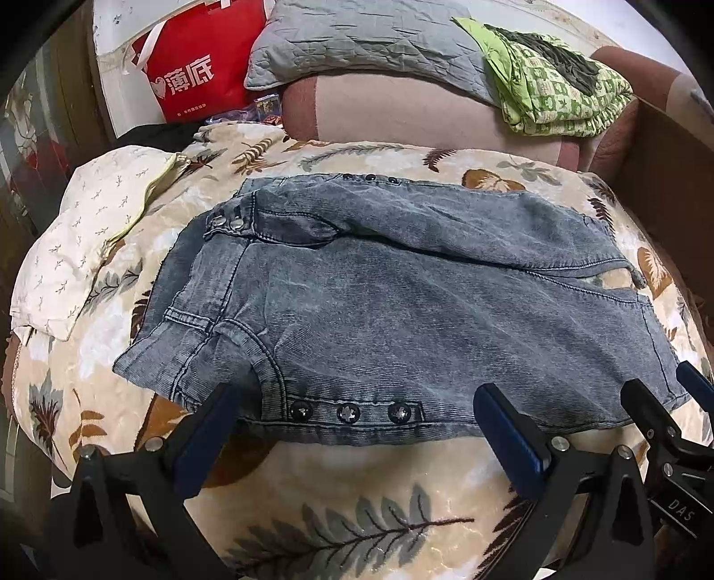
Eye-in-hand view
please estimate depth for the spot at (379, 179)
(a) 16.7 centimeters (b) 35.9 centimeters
(b) 35.9 centimeters
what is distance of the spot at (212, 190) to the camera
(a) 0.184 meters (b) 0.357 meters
(b) 0.357 meters
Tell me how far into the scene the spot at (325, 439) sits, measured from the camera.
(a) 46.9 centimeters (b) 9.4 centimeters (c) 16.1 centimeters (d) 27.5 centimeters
(c) 16.1 centimeters
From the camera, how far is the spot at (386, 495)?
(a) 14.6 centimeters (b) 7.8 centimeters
(a) 14.6 centimeters
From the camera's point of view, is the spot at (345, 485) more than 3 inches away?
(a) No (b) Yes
(b) Yes
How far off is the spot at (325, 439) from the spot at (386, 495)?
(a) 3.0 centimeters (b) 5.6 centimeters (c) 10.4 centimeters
(b) 5.6 centimeters
